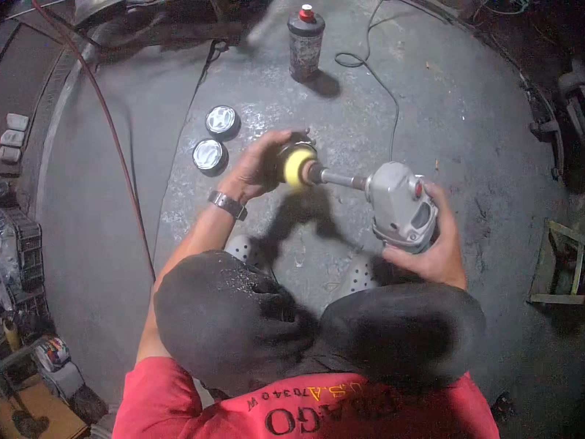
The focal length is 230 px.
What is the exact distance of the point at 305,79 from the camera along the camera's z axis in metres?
0.556

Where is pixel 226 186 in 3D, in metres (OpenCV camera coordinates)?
(-0.106, -0.055, 0.351)

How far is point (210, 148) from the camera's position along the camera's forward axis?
0.550 m

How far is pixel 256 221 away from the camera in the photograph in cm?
60.5

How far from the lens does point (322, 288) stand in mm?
611

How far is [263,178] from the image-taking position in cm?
37.4

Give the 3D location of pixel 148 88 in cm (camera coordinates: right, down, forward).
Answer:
(-48.8, -46.5, 56.5)

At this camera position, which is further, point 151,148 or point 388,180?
point 151,148

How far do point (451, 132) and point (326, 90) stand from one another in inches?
17.45

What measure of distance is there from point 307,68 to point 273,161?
13.72 inches

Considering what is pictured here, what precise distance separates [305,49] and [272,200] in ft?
1.329

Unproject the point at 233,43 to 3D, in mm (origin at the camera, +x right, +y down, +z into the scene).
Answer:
(-187, -599, 569)

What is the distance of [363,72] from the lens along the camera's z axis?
0.573m

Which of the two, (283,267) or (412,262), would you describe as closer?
(412,262)

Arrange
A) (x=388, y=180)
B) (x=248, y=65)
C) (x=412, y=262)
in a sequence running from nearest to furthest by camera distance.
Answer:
1. (x=388, y=180)
2. (x=412, y=262)
3. (x=248, y=65)

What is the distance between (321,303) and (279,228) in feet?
0.819

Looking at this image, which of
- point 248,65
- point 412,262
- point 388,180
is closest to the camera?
point 388,180

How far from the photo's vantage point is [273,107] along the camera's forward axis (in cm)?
58.7

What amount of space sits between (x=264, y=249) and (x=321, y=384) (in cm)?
41.9

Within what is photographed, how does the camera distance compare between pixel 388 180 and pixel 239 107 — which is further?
pixel 239 107

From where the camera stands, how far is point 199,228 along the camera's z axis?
1.068ft

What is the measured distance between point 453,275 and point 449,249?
0.125ft

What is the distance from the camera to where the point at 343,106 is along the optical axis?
1.904 ft
